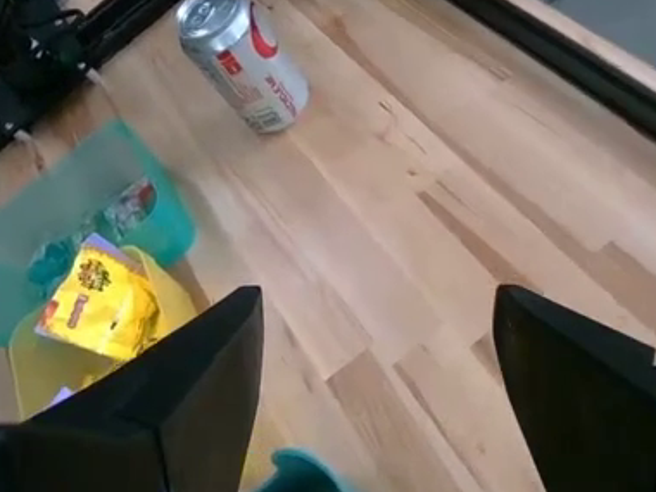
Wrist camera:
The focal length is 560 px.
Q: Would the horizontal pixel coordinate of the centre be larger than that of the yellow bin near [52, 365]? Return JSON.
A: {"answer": "yes"}
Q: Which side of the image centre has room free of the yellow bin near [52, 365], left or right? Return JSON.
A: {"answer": "right"}
